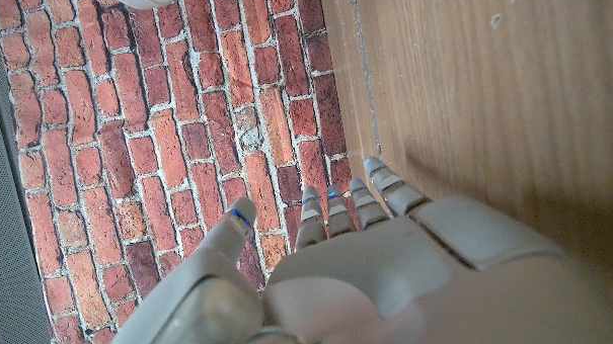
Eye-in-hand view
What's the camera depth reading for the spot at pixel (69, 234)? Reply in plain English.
The spot at pixel (69, 234) sits about 564 mm away.
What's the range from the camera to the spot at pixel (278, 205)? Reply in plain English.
Around 573 mm.
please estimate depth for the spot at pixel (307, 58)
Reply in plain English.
I'd say 558 mm.
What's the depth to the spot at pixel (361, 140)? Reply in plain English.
I'd say 380 mm.
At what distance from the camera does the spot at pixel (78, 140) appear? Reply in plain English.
Somewhere near 572 mm.
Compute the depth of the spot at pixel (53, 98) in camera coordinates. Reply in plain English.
Its depth is about 582 mm.
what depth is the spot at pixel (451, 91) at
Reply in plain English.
Roughly 130 mm.
